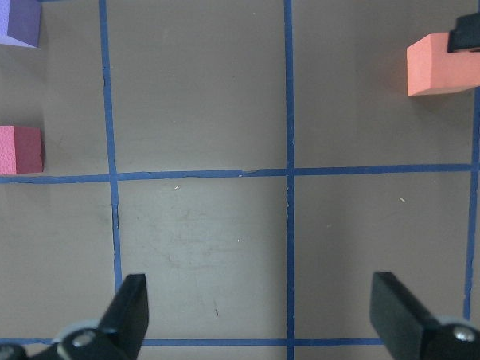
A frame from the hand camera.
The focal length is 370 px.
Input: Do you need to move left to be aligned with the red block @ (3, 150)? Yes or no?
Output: yes
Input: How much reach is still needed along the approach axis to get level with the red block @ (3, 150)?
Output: 11.7 in
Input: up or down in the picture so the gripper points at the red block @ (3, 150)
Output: up
